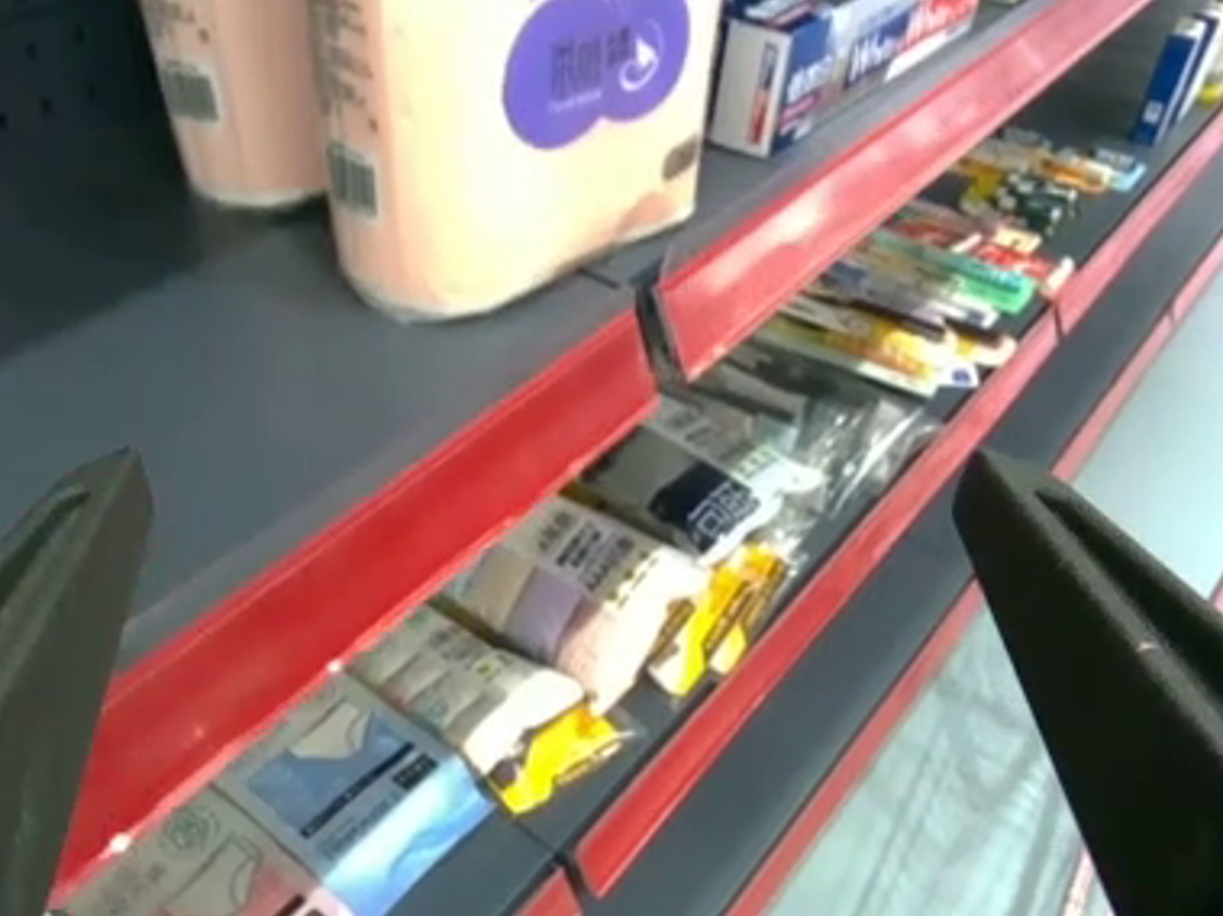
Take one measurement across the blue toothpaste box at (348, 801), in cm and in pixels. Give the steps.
True span: about 11.6 cm
Edge pixels: (298, 856), (418, 726)
Span in pixels = sqrt((418 - 298)^2 + (856 - 726)^2) = 177 px
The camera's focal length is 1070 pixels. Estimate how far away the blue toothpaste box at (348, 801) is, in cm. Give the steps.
Distance from the camera = focal length * true span / span in pixels = 1070 * 11.6 / 177 = 70.1 cm
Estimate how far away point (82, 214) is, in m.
0.46
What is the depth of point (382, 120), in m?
0.33
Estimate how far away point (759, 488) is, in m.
0.80
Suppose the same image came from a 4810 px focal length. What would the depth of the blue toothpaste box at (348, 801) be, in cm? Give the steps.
Distance from the camera = focal length * true span / span in pixels = 4810 * 11.6 / 177 = 315.2 cm
